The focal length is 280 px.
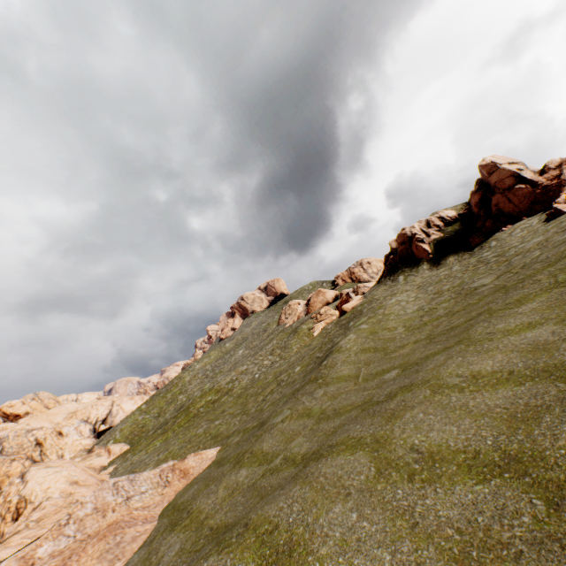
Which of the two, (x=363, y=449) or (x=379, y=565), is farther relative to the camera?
(x=363, y=449)

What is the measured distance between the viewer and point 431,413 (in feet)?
23.7

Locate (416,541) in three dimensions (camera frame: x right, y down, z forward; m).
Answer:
(2.07, 4.00, 4.38)

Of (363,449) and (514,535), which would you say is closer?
(514,535)

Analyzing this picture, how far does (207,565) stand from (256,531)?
1123 mm

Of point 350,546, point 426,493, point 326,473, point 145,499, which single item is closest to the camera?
point 350,546

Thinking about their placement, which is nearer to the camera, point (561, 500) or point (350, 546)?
point (561, 500)

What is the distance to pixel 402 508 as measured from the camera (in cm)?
504

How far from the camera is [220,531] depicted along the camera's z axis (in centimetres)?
811

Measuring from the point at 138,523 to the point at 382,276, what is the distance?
3632cm

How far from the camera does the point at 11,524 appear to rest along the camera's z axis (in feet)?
81.9

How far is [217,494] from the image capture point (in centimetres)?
1090

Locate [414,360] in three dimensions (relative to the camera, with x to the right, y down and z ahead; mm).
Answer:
(5844, 3444, 12594)

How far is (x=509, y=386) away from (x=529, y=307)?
558cm

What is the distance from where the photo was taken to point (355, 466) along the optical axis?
659cm

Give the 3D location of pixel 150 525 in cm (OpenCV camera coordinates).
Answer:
(-554, 1017, 1186)

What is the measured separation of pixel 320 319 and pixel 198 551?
51.7 m

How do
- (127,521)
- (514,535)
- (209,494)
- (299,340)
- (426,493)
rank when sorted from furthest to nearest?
1. (299,340)
2. (127,521)
3. (209,494)
4. (426,493)
5. (514,535)

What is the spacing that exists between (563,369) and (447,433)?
9.80 ft

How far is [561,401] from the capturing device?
5.41 meters

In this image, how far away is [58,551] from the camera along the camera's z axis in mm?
11734

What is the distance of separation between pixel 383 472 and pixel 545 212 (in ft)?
98.8

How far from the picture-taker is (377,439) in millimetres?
7195
